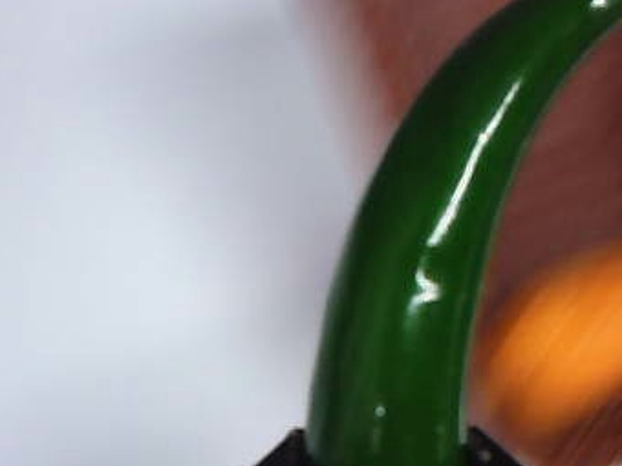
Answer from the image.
[request] Is the cucumber @ (419, 307) less than 6 in out from the lens? (Y/N)
[reply] Y
[request] Could you figure out which of the spot at (407, 161) and the spot at (52, 57) is farther away?
[reply] the spot at (52, 57)
[request] Pick the nearer of the spot at (150, 258) and the spot at (483, 156).
[reply] the spot at (483, 156)
[request] distance camera the spot at (458, 287)
[reply] 4.1 in
[request] Now find how far the cucumber @ (419, 307) is from the spot at (150, 258).
[reply] 12.5 in
[request] Camera-to-spot at (203, 349) range?
[reply] 15.3 in
